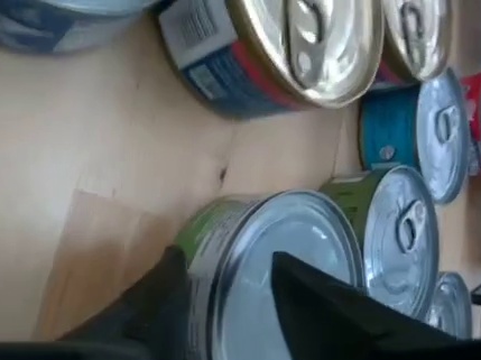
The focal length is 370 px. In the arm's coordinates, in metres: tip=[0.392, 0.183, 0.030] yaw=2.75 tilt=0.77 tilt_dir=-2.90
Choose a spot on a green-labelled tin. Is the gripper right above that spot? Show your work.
Green-labelled tin: at (250, 297)
Where the gripper would land: (233, 266)
Offset right in the image ≈ 0.008 m
Offset up in the image ≈ -0.010 m
Image right, in the arm's axes = (cos(yaw), sin(yaw)) = (cos(2.75), sin(2.75)) = (-0.924, 0.382)
Image up, in the arm's axes = (-sin(yaw), cos(yaw)) = (-0.382, -0.924)
Move = offset right · image right + offset up · image up = 0.008 · (-0.924, 0.382) + (-0.010) · (-0.382, -0.924) = (-0.004, 0.012) m
Goal = tip + move = (0.392, 0.183) + (-0.004, 0.012) = (0.388, 0.195) m
Distance to move = √((-0.004)² + 0.012²) = 0.013 m
Lined up (within 0.02 m)? 0.013 < 0.02, so yes
